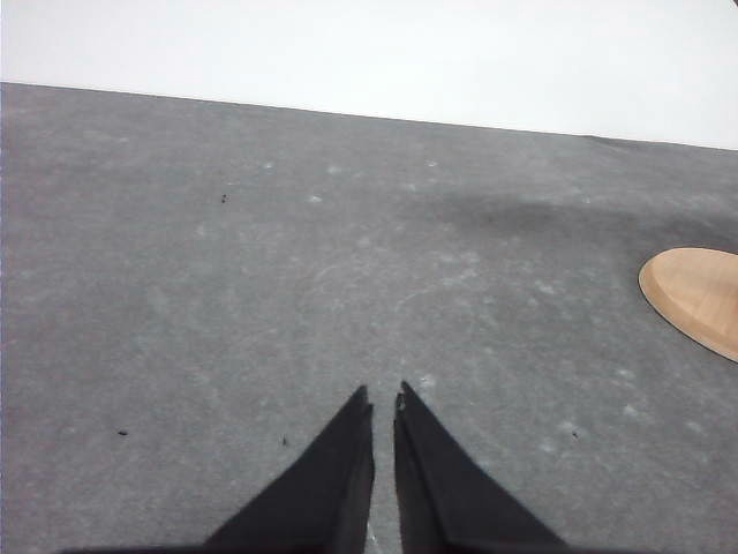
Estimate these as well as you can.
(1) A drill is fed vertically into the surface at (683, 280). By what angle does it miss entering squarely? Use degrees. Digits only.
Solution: 1
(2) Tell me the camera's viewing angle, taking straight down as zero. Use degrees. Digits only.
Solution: 57
